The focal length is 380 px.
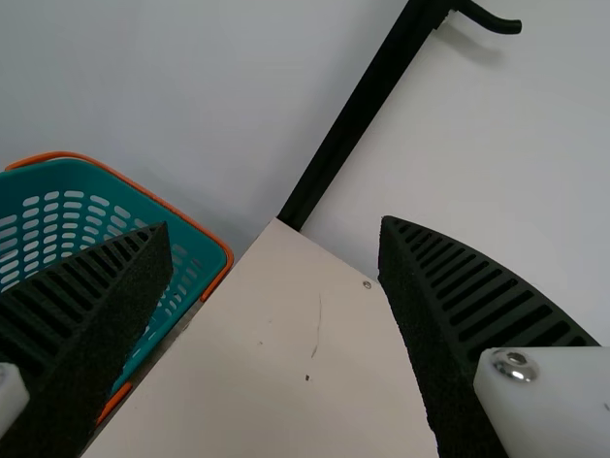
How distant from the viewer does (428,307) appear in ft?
0.298

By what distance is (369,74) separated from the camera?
460mm

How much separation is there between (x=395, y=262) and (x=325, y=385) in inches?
12.57

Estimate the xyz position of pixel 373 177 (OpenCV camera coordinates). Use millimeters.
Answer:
(106, -80, 580)

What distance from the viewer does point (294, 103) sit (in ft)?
1.815

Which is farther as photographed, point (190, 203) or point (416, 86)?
point (190, 203)

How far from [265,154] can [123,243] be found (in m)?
0.507

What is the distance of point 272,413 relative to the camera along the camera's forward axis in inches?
13.60

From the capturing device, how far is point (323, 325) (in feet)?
1.502

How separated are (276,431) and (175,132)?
0.485 meters

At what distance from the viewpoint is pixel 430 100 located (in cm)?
51.6

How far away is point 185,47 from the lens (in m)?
0.555

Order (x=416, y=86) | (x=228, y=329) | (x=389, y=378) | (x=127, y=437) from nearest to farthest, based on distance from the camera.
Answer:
(x=127, y=437)
(x=228, y=329)
(x=389, y=378)
(x=416, y=86)

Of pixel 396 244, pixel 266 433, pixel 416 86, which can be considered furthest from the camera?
pixel 416 86

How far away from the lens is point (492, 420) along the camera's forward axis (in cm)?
6.3

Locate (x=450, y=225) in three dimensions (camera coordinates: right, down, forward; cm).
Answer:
(22.5, -0.5, 58.5)

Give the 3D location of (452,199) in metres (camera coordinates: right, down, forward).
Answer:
(0.221, -0.045, 0.567)

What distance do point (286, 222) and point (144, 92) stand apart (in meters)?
0.315

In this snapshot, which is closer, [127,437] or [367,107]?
[127,437]

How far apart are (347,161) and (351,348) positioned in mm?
274

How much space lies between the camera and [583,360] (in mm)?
65

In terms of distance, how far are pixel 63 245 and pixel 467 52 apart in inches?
25.27

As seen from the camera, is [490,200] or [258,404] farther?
[490,200]
